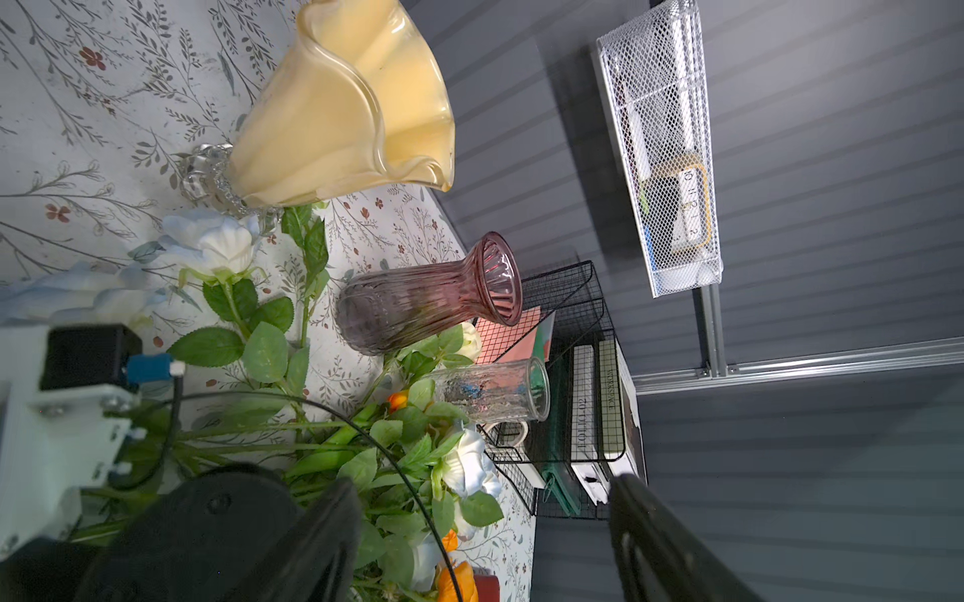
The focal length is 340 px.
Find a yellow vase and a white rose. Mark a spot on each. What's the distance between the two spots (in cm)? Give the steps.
Yellow vase: at (349, 124), depth ≈ 21.2 cm
White rose: at (212, 243), depth ≈ 26.7 cm
Difference in the image plane ≈ 14.4 cm
Depth difference = 26.7 − 21.2 = 5.5 cm
Straight-line distance = √(difference in the image plane² + depth difference²) = √(14.4² + 5.5²) = 15.4 cm
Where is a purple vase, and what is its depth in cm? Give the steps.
Pixel: (399, 306)
Edge pixels: (340, 331), (517, 273)
Span in the image = √((517 − 340)² + (331 − 273)²) = 186 px
Physical span ≈ 22.6 cm
Distance = focal length × physical span ÷ span in the image = 340 × 22.6 ÷ 186 = 41.3 cm
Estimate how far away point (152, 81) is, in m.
0.300
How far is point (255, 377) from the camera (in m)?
0.300
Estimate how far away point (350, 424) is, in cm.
35.9
